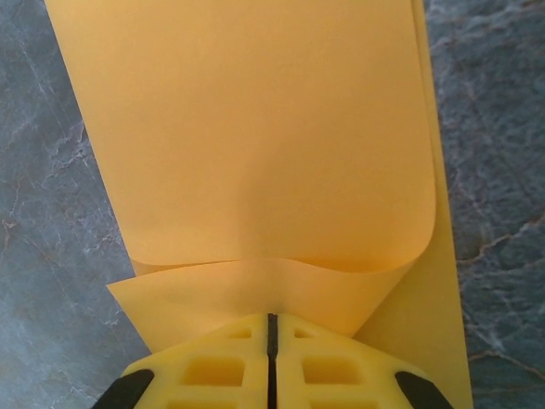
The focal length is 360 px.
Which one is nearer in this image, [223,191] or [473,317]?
[473,317]

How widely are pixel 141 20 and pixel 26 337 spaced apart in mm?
201

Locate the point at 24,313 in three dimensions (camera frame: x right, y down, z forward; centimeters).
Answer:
(-13.3, 5.8, 19.5)

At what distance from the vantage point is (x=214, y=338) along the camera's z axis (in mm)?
76

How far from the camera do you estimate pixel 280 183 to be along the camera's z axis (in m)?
0.079

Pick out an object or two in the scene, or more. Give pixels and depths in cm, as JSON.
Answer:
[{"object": "sheet", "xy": [253, 113], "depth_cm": 7.6}]

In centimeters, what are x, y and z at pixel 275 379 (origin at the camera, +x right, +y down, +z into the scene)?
(0.1, 3.2, 6.8)

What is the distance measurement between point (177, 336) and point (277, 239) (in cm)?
5.7

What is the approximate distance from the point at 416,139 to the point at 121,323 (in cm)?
12.7

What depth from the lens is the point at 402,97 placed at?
0.198 feet

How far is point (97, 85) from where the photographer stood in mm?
100

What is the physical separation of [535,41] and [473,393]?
64 millimetres

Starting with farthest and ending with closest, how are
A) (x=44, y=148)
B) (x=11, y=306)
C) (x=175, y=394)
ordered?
(x=11, y=306) > (x=44, y=148) > (x=175, y=394)

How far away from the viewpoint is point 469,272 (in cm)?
6.4

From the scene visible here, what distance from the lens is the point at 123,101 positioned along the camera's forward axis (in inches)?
3.79

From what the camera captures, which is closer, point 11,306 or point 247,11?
point 247,11

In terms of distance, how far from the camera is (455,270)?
0.066m

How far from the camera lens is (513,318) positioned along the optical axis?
63 mm
